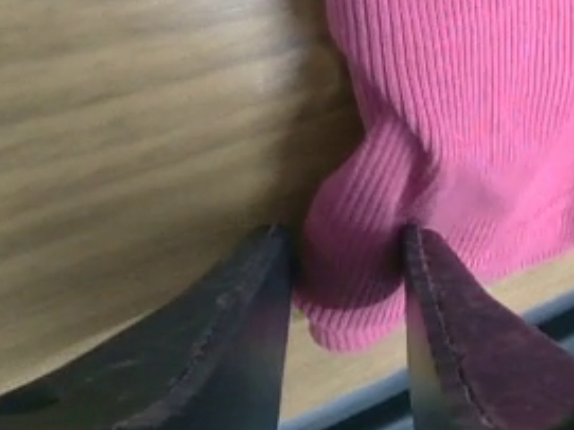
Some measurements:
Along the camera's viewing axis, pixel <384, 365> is 7.6 inches out.
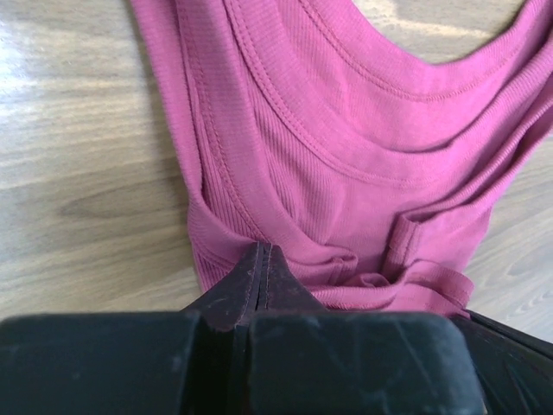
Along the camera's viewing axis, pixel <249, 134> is 5.0 inches out.
